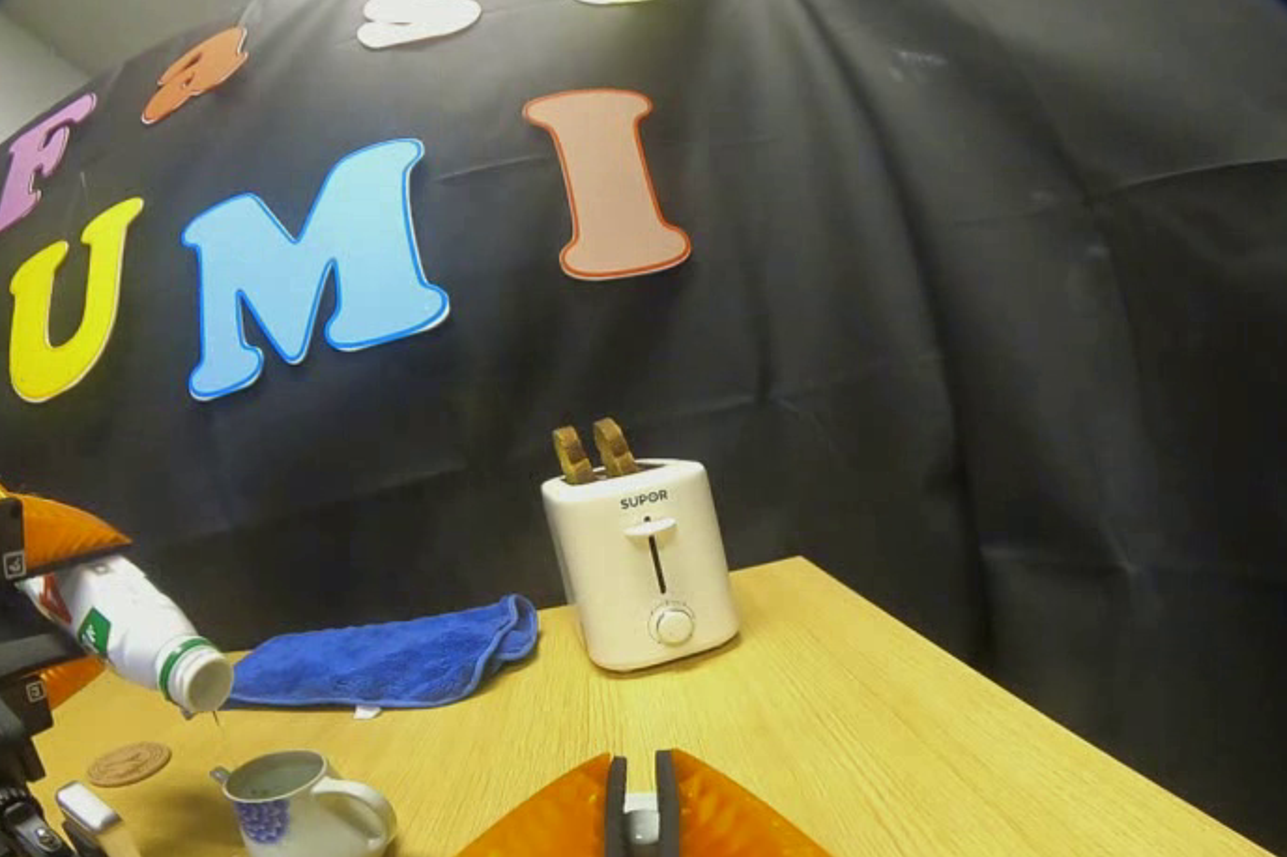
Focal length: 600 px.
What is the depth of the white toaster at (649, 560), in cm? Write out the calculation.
True span ≈ 12.7 cm
Edges: (563, 580), (723, 544)
Span in pixels = √((723 − 563)² + (580 − 544)²) = 164 px
Distance from the camera = focal length × true span / span in pixels = 600 × 12.7 / 164 = 46.5 cm
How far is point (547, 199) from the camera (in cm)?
64.4
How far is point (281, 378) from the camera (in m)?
0.624
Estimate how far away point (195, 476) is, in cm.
62.0
